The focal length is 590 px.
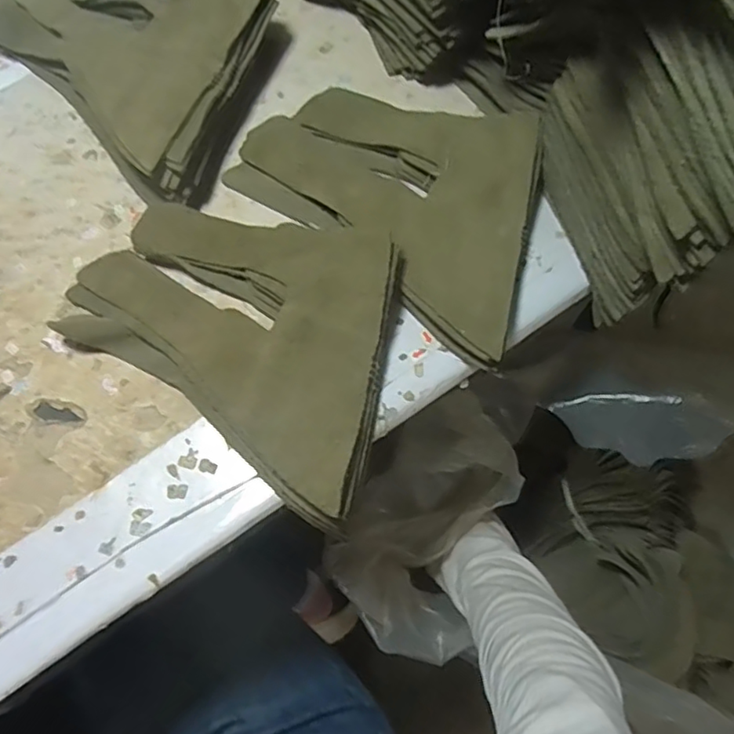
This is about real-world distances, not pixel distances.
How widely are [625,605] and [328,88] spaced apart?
46.9 cm

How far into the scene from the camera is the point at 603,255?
33.2 centimetres

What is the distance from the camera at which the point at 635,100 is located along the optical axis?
27.3 centimetres

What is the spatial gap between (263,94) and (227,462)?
259mm

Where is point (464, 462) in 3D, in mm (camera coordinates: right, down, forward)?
(72, 70, 438)

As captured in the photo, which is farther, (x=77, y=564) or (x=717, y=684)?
(x=717, y=684)

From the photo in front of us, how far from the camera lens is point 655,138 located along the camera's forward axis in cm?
26.5

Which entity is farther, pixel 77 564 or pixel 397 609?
pixel 397 609

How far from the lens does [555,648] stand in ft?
1.114

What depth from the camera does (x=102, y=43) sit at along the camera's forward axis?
1.203ft

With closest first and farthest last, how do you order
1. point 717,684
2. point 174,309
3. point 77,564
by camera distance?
point 77,564 < point 174,309 < point 717,684

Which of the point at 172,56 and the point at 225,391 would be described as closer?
the point at 225,391

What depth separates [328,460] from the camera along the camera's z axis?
11.77 inches

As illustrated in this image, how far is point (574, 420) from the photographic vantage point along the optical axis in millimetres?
442

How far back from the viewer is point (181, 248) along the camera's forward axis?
14.13 inches

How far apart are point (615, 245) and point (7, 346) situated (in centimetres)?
35.0

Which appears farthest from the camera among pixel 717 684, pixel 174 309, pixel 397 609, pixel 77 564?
pixel 717 684

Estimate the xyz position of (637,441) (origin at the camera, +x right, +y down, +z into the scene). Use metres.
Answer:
(0.193, 0.053, 0.424)

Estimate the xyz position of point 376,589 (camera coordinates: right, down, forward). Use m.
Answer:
(0.007, 0.163, 0.437)

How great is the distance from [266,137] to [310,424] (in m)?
0.205

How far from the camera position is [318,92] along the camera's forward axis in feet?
1.360

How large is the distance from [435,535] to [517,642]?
0.448 feet

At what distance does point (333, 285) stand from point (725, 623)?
43.1 centimetres
